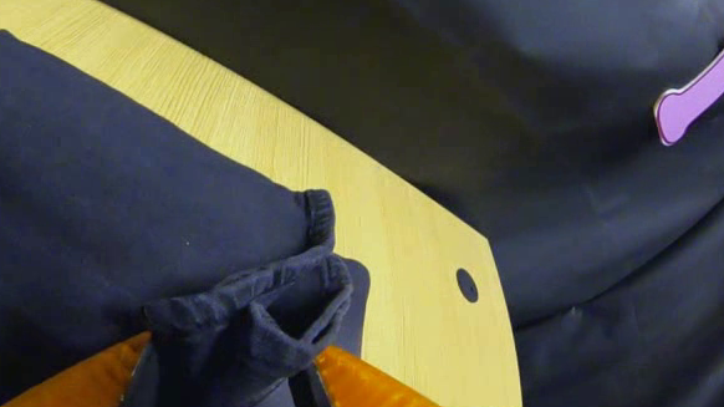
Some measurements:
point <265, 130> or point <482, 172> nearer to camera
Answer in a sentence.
It's point <265, 130>.
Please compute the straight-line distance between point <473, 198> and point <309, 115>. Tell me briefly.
roughly 28.6 cm
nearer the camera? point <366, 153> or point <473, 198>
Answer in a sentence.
It's point <366, 153>.
